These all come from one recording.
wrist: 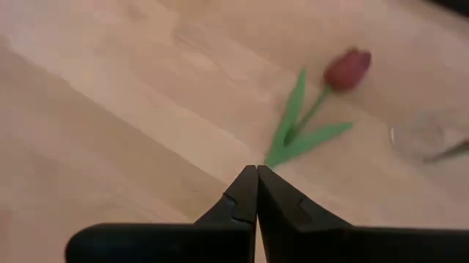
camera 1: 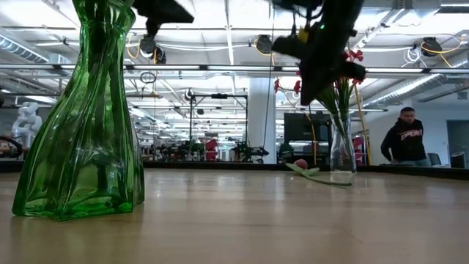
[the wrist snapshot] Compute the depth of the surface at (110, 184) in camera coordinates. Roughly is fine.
0.26 m
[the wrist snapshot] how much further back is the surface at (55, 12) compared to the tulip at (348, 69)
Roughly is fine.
0.06 m
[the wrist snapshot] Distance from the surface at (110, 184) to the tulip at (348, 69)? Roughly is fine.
0.28 m
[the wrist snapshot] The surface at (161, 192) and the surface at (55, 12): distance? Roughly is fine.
0.27 m
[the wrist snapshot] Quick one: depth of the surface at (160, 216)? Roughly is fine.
0.25 m
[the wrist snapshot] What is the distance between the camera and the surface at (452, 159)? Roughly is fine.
0.25 m
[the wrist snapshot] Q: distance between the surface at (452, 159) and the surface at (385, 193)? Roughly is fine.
0.08 m
